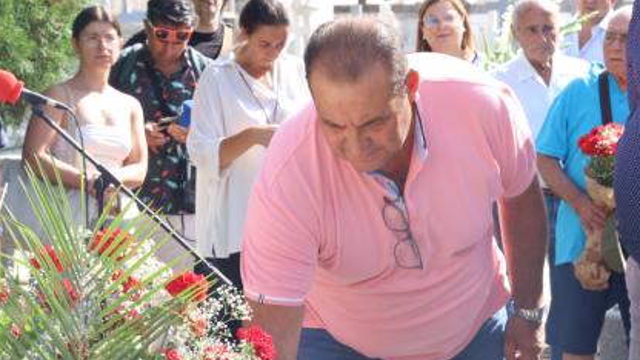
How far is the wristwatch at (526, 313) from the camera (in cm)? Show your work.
Opposite edges: (507, 310), (543, 317)
Real size: about 9.5 cm
Apparent size = sqrt((543 - 507)^2 + (317 - 310)^2) = 37 px
Focal length: about 1720 px
Depth = focal length * real size / apparent size = 1720 * 9.5 / 37 = 441.6 cm
